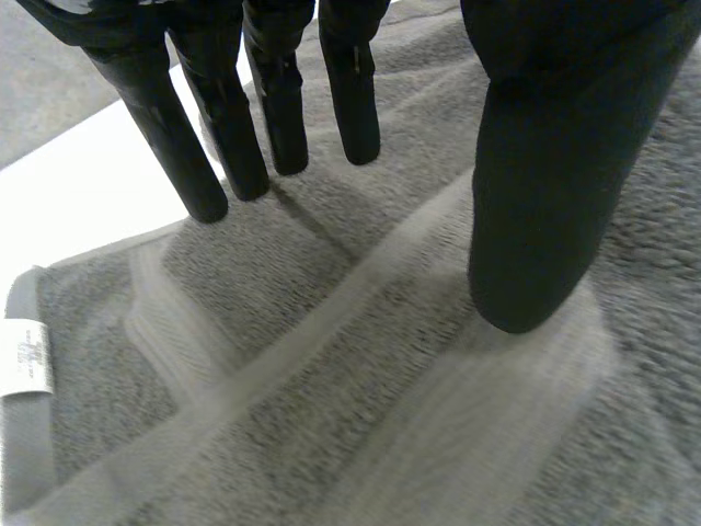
Measure the straight-line distance from the surface at (91,71) to the surface at (88,116). Tell me briefly.
=> The distance is about 60 mm.
distance camera the surface at (91,71)
Tell me briefly.
=> That's 588 mm.
Depth to the surface at (43,90), please. Tell me briefly.
=> Somewhere near 561 mm.
The surface at (119,104) is it farther from camera than the surface at (41,171)? Return a boolean.
=> true
Could you check if the surface at (88,116) is closer to the camera than 280 mm? Return a boolean.
=> false
